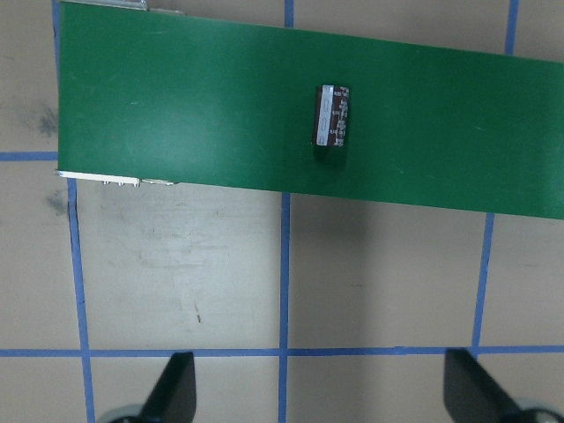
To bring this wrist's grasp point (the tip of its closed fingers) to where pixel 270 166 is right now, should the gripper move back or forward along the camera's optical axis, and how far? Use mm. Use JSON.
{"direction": "forward", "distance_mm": 236}

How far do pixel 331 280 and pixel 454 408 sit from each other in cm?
35.4

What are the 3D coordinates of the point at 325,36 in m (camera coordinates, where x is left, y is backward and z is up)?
(-0.037, -0.378, 0.162)

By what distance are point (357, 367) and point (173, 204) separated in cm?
30.5

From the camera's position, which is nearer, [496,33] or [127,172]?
[127,172]

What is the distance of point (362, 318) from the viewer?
502 mm

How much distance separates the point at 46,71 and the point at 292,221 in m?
0.312

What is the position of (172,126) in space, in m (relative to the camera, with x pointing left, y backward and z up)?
(0.107, -0.385, 0.080)

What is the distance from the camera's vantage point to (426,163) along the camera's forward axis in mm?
402

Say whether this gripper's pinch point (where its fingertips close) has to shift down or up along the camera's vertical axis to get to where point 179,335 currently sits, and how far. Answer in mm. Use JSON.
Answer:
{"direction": "down", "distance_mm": 93}

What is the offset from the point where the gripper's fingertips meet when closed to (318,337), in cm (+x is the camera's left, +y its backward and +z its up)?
(-2.9, -34.4, -9.9)

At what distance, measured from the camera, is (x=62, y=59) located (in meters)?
0.368

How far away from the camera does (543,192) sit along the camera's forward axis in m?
0.411

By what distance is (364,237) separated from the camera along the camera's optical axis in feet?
1.585

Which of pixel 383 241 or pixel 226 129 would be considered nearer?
pixel 226 129

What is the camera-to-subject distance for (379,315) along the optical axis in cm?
50.2

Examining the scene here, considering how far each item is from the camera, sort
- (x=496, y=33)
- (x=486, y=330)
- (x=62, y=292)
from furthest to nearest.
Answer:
(x=486, y=330), (x=62, y=292), (x=496, y=33)

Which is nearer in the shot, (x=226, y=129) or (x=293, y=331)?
(x=226, y=129)

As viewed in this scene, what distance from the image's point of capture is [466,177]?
40.6cm

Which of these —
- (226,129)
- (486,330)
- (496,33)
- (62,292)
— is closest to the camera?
(226,129)

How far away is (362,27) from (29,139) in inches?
15.11

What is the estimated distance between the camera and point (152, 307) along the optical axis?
489 mm

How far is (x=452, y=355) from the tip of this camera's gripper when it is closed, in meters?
0.051

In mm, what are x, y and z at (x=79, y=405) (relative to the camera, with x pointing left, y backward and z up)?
(258, -509, -245)

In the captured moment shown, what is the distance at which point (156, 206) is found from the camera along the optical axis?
0.467 m

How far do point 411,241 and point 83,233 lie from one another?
0.384 metres

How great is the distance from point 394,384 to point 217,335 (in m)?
0.235
